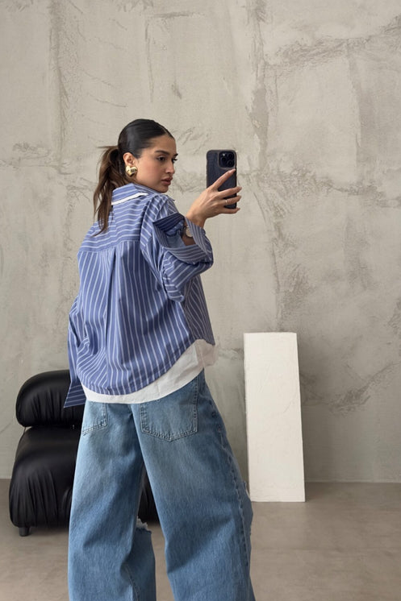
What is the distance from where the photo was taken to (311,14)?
4.06 m

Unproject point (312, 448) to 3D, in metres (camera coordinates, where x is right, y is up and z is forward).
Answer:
(0.69, -0.91, 4.12)

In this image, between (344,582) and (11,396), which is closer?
(344,582)

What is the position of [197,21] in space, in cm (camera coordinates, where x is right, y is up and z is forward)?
(-2, 169, 408)

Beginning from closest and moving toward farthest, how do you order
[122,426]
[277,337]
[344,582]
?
[122,426] < [344,582] < [277,337]

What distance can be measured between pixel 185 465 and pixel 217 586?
30cm

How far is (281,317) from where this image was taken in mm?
4144

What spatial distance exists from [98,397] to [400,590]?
1.57m

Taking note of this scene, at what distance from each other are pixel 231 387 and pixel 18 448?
4.43ft

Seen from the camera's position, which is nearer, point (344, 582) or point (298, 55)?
point (344, 582)

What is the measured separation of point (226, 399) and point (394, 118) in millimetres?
1985

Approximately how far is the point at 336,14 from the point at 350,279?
160 cm

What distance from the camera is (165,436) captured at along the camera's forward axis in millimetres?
1581

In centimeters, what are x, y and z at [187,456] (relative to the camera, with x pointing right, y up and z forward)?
(-3, -37, 158)

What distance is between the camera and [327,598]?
96.8 inches

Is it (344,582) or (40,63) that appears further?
(40,63)

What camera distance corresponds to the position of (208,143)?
13.5ft

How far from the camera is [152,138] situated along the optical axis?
1735 millimetres

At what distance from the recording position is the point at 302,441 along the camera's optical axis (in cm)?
410

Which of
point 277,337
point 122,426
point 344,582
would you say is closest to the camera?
point 122,426

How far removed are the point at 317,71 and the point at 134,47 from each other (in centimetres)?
112

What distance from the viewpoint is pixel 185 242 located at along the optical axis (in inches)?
61.3

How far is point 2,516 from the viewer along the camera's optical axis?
346 centimetres
